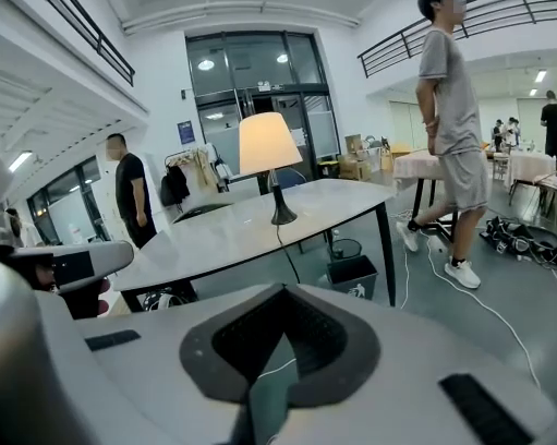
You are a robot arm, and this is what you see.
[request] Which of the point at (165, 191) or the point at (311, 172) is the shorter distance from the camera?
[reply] point at (165, 191)
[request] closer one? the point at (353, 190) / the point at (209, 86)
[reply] point at (353, 190)
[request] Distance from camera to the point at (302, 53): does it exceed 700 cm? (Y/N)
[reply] N.
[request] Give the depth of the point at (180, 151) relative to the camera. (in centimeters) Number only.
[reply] 289
